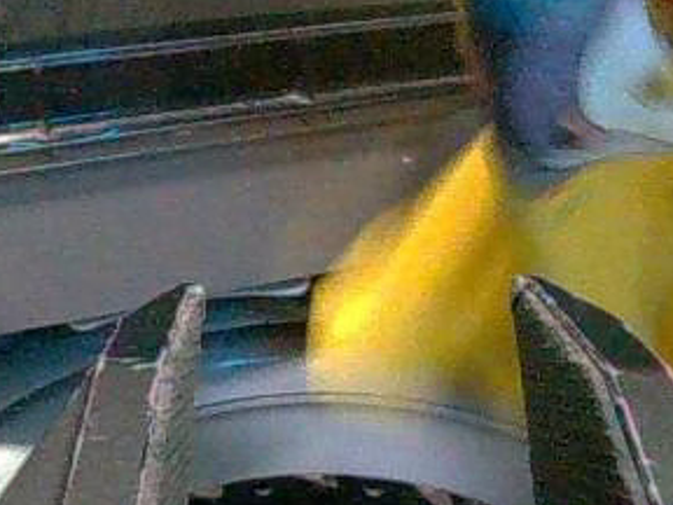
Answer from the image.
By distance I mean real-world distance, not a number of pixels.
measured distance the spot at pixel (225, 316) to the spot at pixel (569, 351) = 328 millimetres
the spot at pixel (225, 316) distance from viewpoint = 415 millimetres
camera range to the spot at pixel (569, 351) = 95 millimetres
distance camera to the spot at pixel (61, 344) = 388 millimetres
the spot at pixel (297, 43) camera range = 352 millimetres
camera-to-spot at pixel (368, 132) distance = 371 millimetres
